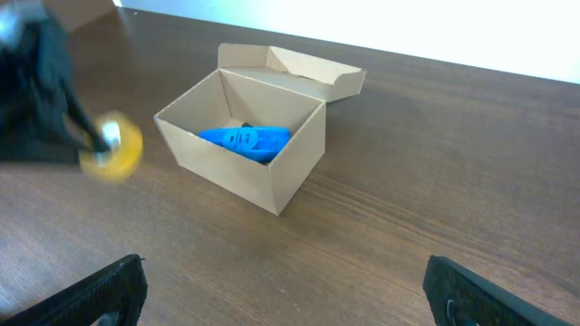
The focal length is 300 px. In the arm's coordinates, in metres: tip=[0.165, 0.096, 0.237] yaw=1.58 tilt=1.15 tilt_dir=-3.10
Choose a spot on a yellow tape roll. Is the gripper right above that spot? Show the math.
Yellow tape roll: at (100, 163)
Where the gripper would land: below the picture
Offset right in the picture ≈ -0.178 m
Offset up in the picture ≈ 0.135 m
Picture right, in the arm's axes = (cos(yaw), sin(yaw)) = (cos(1.58), sin(1.58)) = (-0.009, 1.000)
Picture up, in the arm's axes = (-sin(yaw), cos(yaw)) = (-1.000, -0.009)
Move = offset right × picture right + offset up × picture up = -0.178 × (-0.009, 1.000) + 0.135 × (-1.000, -0.009) = (-0.133, -0.179) m
Goal = tip + move = (0.165, 0.096) + (-0.133, -0.179) = (0.032, -0.083) m
Distance to move = √((-0.133)² + (-0.179)²) = 0.223 m
Lined up (within 0.02 m)? 0.223 ≥ 0.02, so no
